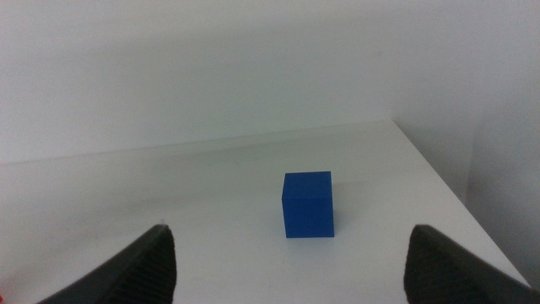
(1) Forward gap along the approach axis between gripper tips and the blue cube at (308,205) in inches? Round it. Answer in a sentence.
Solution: It's 9 inches.
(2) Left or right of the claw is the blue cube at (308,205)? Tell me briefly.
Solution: Should be right.
